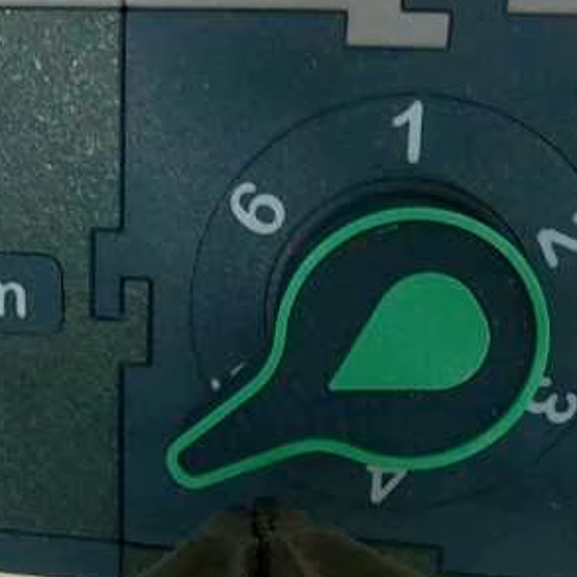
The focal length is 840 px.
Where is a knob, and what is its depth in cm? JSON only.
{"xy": [440, 333], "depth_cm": 12.6}
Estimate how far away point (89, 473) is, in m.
0.16
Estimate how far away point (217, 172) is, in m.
0.14
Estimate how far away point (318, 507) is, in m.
0.16
